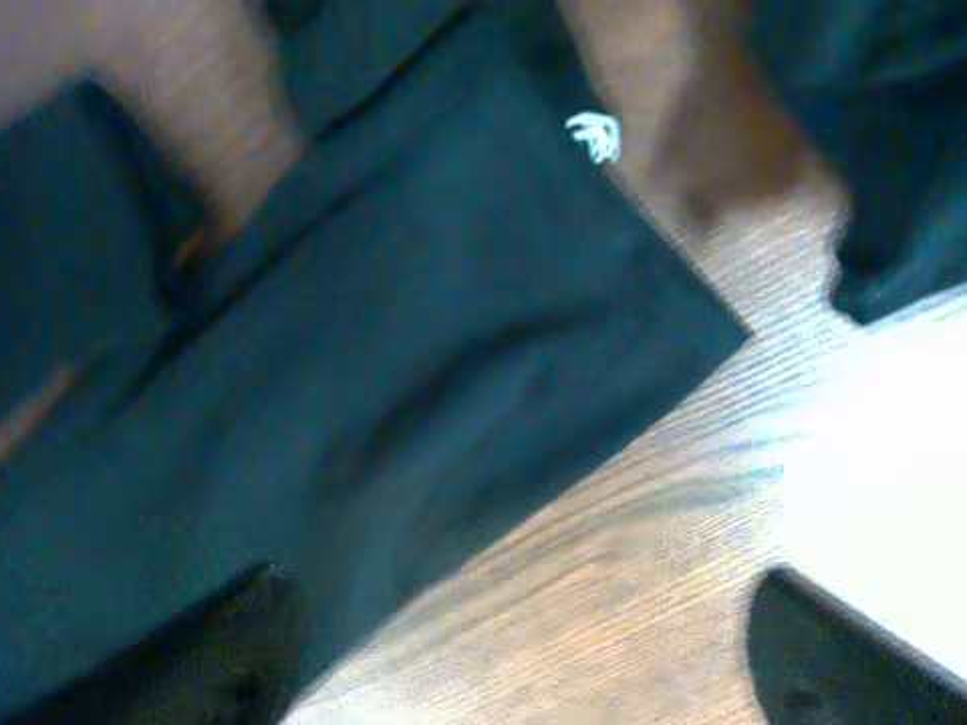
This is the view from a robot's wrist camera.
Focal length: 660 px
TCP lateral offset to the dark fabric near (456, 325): Left by 2.0 cm
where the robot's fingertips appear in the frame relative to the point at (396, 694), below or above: Above
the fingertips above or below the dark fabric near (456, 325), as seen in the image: Below
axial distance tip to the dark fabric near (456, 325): 11.7 cm
